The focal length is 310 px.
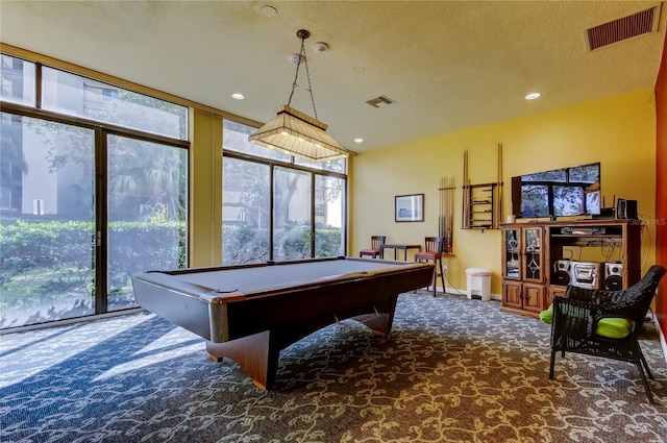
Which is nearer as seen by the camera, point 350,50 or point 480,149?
point 350,50

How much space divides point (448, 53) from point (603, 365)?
316cm

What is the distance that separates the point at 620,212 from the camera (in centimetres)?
360

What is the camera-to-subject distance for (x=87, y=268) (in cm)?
389

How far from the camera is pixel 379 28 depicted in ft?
9.36

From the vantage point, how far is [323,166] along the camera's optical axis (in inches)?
271

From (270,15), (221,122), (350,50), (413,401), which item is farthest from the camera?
(221,122)

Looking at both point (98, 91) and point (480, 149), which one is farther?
point (480, 149)

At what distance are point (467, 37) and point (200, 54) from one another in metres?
2.70

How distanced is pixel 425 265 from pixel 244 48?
2.89 m

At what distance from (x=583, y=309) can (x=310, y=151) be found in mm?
2866

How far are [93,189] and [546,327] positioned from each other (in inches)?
227

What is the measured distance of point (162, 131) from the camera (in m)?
4.54

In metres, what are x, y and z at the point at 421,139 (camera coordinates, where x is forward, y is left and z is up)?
(6.21, -1.75, 1.63)

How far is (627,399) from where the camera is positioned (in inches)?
81.7

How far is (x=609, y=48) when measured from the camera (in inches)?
122

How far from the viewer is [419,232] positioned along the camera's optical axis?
20.5 feet

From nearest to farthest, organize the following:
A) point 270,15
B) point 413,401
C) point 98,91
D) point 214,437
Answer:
point 214,437 → point 413,401 → point 270,15 → point 98,91

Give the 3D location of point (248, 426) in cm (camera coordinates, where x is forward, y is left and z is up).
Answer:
(181, 49, -118)

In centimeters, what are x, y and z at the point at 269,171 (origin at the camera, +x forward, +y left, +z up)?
(584, 119, 93)

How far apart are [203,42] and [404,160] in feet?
14.4

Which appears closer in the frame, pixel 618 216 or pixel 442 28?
pixel 442 28

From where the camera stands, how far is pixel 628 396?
6.93 ft
